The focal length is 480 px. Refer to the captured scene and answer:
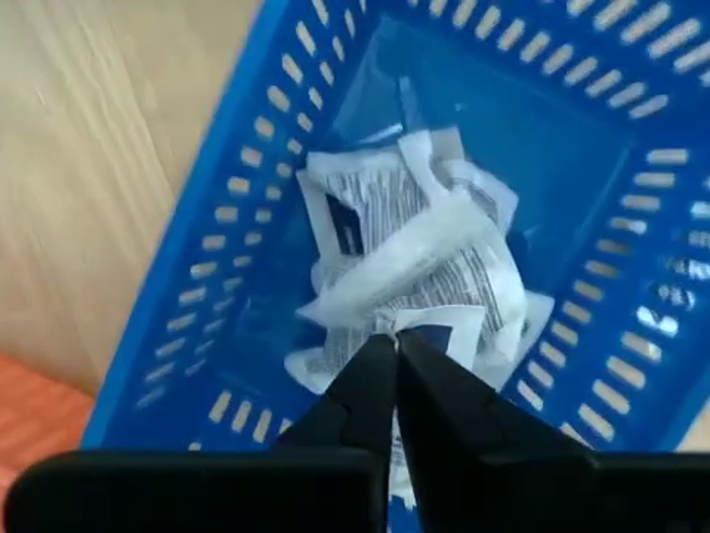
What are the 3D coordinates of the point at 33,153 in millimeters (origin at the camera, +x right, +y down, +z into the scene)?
(-97, -34, 141)

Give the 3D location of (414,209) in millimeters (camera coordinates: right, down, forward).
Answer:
(17, -16, 134)

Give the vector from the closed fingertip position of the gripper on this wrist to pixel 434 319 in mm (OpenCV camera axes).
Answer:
(13, -5, 20)

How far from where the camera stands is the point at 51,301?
5.79 inches

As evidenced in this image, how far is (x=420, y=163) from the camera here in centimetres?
13.1

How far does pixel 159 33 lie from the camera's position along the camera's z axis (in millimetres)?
136

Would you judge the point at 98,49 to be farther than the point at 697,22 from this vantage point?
Yes

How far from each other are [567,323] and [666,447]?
4.4 centimetres

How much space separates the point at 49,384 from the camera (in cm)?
14.5

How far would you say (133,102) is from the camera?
13.9 centimetres

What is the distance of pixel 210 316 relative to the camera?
127 mm

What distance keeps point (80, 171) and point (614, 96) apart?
15.4 cm

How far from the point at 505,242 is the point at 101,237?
123mm

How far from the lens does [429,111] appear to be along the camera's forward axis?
0.139m

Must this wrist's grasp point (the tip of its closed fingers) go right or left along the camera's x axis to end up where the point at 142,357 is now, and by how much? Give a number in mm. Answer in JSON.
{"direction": "left", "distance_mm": 52}

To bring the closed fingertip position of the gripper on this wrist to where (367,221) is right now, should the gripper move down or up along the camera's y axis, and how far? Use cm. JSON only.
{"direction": "up", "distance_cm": 3.2}

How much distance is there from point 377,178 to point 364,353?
60 millimetres

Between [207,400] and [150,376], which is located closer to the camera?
[150,376]

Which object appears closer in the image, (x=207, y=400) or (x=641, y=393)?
(x=641, y=393)

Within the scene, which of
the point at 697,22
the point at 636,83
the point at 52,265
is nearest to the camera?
the point at 697,22

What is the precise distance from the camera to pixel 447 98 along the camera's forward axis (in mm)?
139

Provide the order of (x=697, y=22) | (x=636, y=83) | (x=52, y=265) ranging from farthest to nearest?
(x=52, y=265), (x=636, y=83), (x=697, y=22)

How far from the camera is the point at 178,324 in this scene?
10.9cm

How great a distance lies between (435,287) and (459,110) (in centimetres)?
5.2

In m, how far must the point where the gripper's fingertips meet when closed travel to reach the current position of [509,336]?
0.042

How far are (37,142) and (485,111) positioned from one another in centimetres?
13.3

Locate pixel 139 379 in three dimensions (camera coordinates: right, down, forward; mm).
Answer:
(-47, 25, 102)
